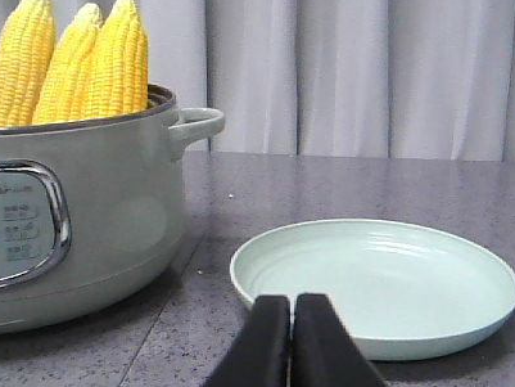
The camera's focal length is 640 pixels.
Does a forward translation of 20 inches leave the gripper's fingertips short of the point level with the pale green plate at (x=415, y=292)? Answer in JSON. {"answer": false}
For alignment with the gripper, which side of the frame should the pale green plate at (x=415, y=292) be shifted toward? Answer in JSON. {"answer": "left"}
